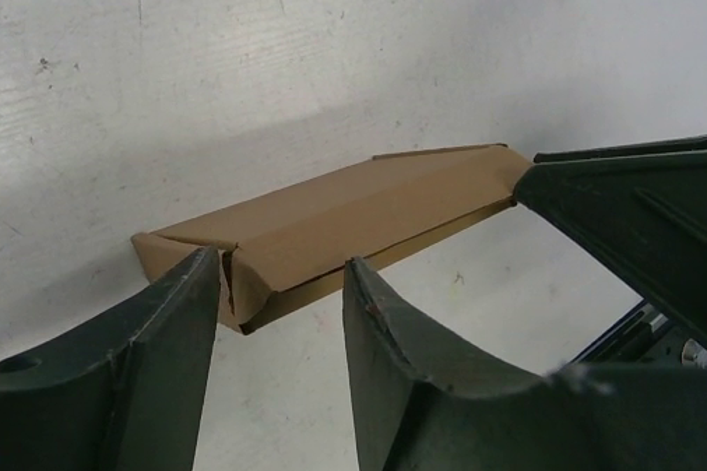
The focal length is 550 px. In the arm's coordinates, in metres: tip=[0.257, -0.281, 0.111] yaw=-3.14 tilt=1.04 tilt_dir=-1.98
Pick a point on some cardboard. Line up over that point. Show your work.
Cardboard: at (287, 241)
Spot straight below the gripper: (262, 262)
Offset right in the image: about 0.010 m
Offset up in the image: about 0.006 m
Image right, in the arm's axes = (cos(yaw), sin(yaw)) = (cos(-3.14), sin(-3.14)) = (-1.000, -0.002)
Image up, in the arm's axes = (-sin(yaw), cos(yaw)) = (0.002, -1.000)
Move = offset right * image right + offset up * image up = 0.010 * (-1.000, -0.002) + 0.006 * (0.002, -1.000) = (-0.010, -0.006) m
Target = tip + move = (0.257, -0.281) + (-0.010, -0.006) = (0.247, -0.287) m
Length of the move = sqrt((-0.010)^2 + (-0.006)^2) = 0.012 m
Lined up already (within 0.02 m)? 0.012 < 0.02, so yes
